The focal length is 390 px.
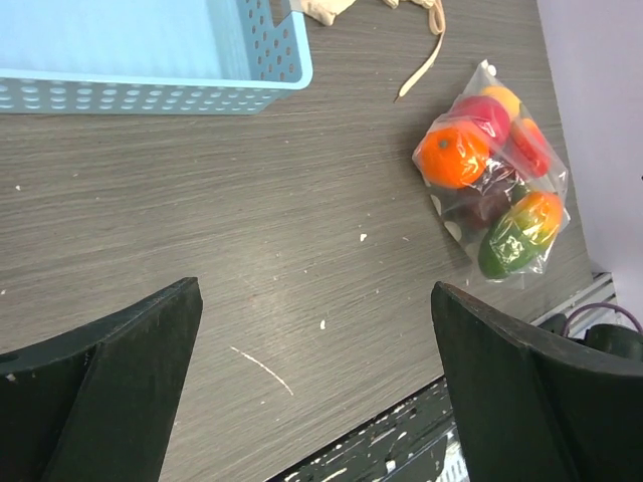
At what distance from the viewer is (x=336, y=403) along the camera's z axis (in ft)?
1.310

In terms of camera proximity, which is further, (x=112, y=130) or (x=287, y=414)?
(x=287, y=414)

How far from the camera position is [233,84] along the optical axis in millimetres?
280

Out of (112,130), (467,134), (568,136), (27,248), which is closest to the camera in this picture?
(27,248)

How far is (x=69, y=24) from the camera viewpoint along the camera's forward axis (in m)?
0.298

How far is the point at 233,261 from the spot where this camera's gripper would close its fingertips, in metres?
0.219

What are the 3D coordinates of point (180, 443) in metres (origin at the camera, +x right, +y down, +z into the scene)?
(-0.114, 0.162, 0.316)

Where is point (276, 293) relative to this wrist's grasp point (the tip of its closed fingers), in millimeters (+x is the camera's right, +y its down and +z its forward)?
(-40, 31, 225)

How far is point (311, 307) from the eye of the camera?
394 mm

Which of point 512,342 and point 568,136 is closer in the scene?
point 512,342

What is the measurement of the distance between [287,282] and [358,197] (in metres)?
0.129

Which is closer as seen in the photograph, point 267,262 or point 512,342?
point 512,342

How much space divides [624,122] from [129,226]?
2.620 ft

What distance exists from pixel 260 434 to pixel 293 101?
1.061ft

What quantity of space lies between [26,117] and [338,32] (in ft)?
1.054

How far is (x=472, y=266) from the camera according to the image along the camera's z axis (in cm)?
53.8

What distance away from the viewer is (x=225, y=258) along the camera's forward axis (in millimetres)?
351

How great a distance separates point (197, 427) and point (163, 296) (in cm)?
25.2

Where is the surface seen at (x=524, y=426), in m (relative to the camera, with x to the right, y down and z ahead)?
(0.043, 0.039, 0.082)

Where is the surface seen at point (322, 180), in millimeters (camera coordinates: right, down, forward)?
(1, -66, 415)

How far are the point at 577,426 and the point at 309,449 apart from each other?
1.183 feet

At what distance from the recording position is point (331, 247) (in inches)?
16.29

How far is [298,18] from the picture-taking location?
0.315 metres

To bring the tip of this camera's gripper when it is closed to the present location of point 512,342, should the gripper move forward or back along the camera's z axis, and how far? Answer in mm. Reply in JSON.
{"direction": "back", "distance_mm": 62}

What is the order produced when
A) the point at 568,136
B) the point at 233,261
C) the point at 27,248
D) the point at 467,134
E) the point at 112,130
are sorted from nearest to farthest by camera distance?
the point at 27,248
the point at 112,130
the point at 233,261
the point at 467,134
the point at 568,136

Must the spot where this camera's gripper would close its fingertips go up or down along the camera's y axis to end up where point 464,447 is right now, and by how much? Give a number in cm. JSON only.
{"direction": "down", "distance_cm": 4.4}

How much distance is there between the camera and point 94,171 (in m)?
0.301
